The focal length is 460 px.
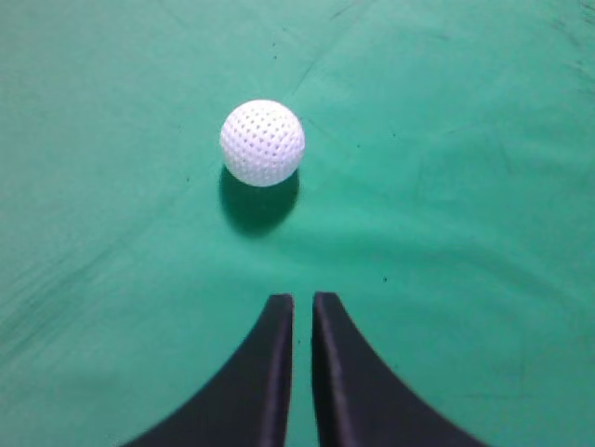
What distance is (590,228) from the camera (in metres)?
0.241

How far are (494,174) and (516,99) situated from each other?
43 millimetres

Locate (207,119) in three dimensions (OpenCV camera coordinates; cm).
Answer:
(-4.7, -4.6, 24.1)

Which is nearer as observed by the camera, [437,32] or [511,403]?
[511,403]

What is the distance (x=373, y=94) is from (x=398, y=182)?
4.9 cm

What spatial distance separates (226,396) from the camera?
7.2cm

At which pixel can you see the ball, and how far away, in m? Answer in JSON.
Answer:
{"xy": [262, 142], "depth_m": 0.191}

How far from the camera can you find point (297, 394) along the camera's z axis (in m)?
0.227

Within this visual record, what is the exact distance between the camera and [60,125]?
9.40 inches

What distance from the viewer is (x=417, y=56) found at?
0.249 metres

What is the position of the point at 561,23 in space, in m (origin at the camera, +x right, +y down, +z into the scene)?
(0.144, -0.101, 0.253)

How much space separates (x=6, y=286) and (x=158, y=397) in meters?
0.094

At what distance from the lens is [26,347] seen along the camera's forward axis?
0.741 feet

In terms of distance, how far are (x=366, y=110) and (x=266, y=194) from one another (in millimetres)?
70

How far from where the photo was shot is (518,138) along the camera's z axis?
245 mm

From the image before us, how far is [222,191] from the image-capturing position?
0.237 meters
